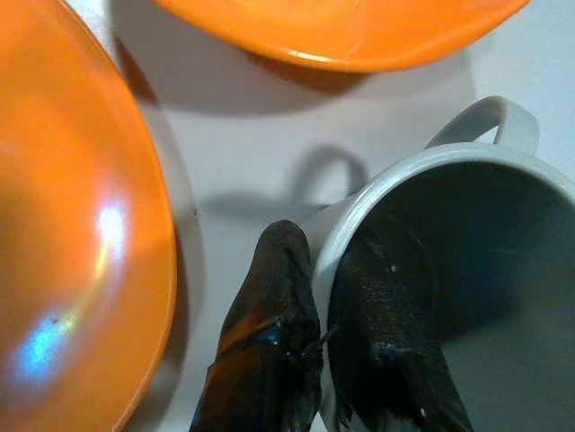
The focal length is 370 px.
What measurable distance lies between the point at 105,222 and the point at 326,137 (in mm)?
96

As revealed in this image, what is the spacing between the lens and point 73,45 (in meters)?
0.129

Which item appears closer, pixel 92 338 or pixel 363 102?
pixel 92 338

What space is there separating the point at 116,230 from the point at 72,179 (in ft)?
0.083

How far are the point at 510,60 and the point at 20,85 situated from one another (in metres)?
0.217

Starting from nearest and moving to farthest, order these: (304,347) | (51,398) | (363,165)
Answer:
(304,347) → (51,398) → (363,165)

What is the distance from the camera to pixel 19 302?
12.9 centimetres

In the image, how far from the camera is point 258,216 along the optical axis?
0.495ft

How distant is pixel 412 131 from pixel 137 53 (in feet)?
0.403

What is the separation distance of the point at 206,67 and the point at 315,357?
129 mm

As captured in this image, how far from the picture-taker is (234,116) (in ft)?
0.504

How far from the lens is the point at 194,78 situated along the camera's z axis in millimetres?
150

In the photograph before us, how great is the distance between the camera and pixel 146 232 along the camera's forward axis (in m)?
0.134

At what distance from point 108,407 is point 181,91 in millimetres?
117

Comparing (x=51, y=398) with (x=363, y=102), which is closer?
(x=51, y=398)

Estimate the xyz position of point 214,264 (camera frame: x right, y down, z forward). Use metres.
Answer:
(-0.028, 0.020, 0.143)

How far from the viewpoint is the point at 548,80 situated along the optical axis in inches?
7.42

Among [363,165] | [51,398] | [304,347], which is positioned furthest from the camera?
[363,165]

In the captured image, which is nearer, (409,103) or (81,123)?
(81,123)

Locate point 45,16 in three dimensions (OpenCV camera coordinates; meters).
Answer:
(-0.083, -0.067, 0.126)

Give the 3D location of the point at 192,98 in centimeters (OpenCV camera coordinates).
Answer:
(-3.8, -4.6, 14.9)

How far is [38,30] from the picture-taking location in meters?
0.126

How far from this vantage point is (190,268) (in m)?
0.140
